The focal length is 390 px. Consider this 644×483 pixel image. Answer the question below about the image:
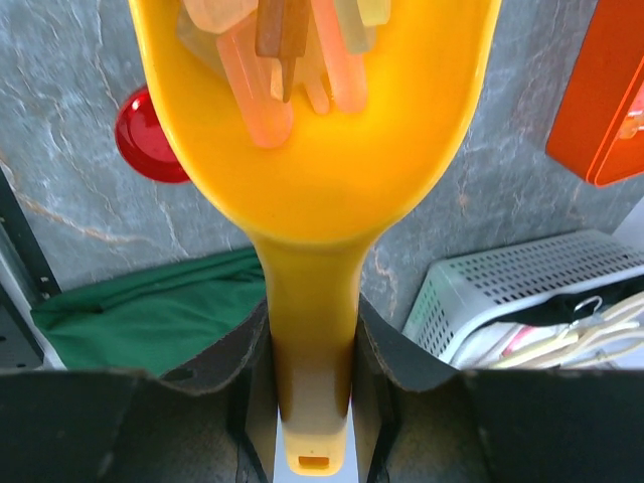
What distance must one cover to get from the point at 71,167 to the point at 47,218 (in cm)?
4.4

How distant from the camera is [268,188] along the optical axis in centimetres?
7.4

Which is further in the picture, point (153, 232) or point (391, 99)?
point (153, 232)

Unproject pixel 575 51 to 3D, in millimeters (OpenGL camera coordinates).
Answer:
(211, 158, -322)

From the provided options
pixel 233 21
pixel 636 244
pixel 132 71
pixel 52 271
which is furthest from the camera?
pixel 636 244

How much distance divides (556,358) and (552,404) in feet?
1.66

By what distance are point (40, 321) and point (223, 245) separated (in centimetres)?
14.7

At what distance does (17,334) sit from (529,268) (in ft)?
1.60

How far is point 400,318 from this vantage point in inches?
20.64

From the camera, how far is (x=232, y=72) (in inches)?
2.66

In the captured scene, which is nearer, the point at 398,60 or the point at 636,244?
the point at 398,60

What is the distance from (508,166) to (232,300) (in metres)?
0.30

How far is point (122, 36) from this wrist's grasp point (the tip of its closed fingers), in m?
0.17

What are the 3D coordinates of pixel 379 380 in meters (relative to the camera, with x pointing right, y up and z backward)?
(0.011, -0.025, -0.071)

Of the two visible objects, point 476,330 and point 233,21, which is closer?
point 233,21

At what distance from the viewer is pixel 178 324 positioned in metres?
0.34

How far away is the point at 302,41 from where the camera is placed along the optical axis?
0.07 metres

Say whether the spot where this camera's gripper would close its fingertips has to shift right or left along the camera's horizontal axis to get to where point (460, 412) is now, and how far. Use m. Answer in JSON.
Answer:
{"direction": "right", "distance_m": 0.016}

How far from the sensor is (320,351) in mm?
101

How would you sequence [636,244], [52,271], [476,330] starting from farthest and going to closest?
[636,244]
[476,330]
[52,271]

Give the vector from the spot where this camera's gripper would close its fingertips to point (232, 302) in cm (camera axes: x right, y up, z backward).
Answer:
(-7.5, -3.2, -19.6)

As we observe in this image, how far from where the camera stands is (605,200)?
0.51 m

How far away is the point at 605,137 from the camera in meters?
0.33

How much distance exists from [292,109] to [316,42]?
0.039 feet

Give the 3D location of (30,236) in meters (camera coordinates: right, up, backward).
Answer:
(-0.196, 0.004, -0.264)

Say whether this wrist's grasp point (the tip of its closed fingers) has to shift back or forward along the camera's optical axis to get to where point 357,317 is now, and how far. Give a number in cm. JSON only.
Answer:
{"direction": "back", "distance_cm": 3.8}

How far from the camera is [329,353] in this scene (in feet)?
0.34
